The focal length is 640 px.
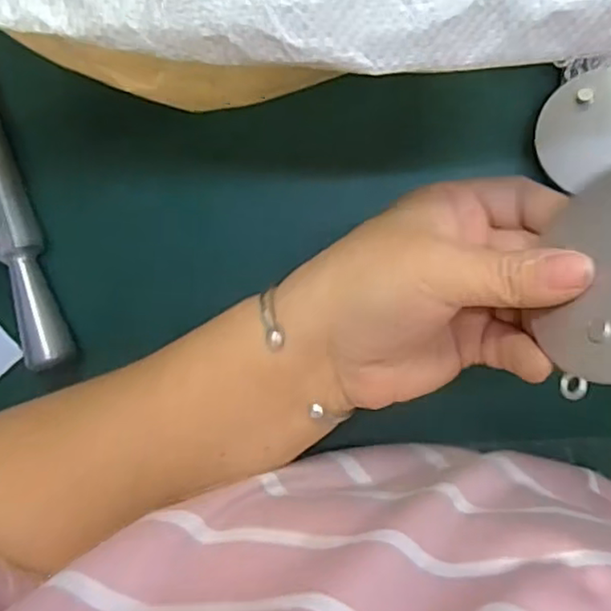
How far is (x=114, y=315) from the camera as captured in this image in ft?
1.169

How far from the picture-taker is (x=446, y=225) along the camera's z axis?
23.2cm

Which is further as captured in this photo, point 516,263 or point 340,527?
point 340,527

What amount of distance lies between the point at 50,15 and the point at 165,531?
16.1 centimetres

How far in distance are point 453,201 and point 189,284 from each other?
0.178 meters

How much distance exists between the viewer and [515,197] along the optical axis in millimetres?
236

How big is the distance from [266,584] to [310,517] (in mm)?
35

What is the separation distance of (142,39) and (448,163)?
0.199m

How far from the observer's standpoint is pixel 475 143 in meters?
0.327

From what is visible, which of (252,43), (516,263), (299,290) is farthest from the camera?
(299,290)

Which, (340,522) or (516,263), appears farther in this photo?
(340,522)

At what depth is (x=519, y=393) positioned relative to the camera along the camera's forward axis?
1.065 feet

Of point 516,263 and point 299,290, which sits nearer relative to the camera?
point 516,263

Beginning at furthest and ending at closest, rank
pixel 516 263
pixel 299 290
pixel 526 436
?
pixel 526 436
pixel 299 290
pixel 516 263

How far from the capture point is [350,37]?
173 mm

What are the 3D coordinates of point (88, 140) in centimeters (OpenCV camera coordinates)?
(-11.4, -9.1, 35.6)

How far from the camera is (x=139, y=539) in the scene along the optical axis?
22.0cm

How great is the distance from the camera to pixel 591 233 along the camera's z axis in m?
0.210

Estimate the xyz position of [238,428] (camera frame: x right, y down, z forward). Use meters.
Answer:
(-0.022, 0.043, 0.239)

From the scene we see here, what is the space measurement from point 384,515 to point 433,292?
0.286ft

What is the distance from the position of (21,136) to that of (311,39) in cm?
23.6

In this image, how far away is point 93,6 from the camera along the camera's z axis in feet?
0.564

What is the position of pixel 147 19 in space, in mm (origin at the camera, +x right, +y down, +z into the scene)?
(-42, -78, 173)
